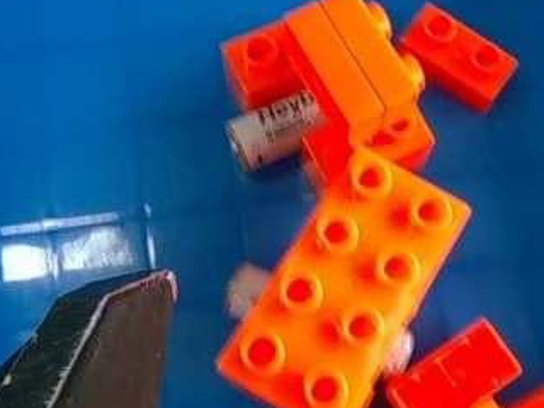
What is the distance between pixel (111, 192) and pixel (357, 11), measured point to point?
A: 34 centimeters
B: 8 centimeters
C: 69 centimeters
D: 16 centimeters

B

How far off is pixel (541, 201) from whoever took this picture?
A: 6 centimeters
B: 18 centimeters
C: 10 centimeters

B

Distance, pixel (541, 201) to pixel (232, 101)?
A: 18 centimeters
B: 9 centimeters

B

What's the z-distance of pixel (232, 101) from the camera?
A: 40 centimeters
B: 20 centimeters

B

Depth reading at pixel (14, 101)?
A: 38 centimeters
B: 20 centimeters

B

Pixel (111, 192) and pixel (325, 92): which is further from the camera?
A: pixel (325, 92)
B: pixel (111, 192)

B

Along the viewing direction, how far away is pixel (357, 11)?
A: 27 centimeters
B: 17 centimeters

B

